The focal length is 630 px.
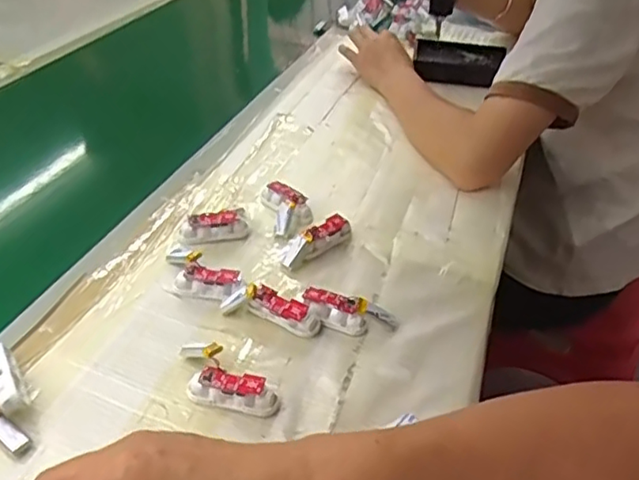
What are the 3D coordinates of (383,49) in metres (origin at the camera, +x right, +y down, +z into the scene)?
(0.083, -0.248, 0.815)

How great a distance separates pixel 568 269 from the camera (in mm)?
835

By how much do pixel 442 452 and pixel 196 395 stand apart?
0.19 metres

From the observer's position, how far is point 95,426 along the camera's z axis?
409 millimetres

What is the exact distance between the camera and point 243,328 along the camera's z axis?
0.49 m

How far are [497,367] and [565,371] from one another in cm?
10.5

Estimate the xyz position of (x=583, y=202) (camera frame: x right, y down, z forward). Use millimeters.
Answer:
(337, -48, 801)

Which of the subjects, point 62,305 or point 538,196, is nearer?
point 62,305

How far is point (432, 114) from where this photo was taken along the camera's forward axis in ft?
2.39

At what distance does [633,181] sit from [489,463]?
1.911 ft

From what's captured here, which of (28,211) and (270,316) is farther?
(28,211)

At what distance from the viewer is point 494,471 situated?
307 millimetres

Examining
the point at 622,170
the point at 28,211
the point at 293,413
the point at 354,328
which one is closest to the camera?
the point at 293,413

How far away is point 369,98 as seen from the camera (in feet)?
2.74

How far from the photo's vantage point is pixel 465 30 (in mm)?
1094

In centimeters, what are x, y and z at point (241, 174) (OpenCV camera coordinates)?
(-8.2, -6.9, 65.9)

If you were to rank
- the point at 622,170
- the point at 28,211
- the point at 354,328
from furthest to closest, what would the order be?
1. the point at 28,211
2. the point at 622,170
3. the point at 354,328

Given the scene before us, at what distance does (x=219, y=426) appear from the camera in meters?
0.41

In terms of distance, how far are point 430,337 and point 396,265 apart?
3.16 inches

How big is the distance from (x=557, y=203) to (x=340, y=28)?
474mm

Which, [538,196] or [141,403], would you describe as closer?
[141,403]

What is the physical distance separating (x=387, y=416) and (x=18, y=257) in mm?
1092

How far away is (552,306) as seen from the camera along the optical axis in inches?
34.46
